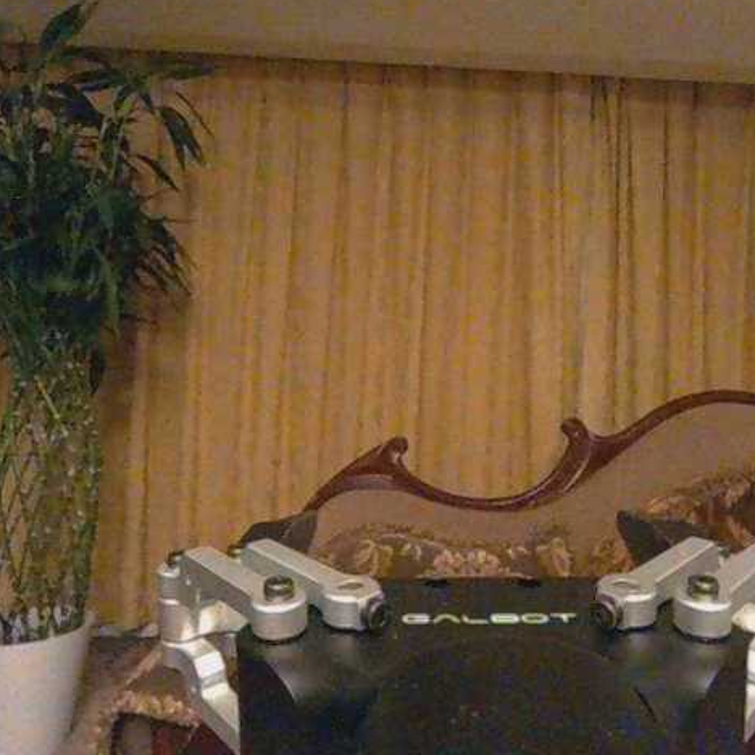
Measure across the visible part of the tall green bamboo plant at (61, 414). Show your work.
True size ~ 173.7 cm
Edge pixels: (61, 12), (61, 633)
Size in pixels = 633 - 12 = 621 px
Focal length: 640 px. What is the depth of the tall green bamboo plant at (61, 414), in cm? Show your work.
Distance = focal length * true size / size in pixels = 640 * 173.7 / 621 = 179.0 cm
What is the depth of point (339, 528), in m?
1.901
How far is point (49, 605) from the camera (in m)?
1.858
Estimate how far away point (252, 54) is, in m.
2.455
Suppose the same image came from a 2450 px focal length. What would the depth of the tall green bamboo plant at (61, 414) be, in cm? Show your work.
Distance = focal length * true size / size in pixels = 2450 * 173.7 / 621 = 685.3 cm
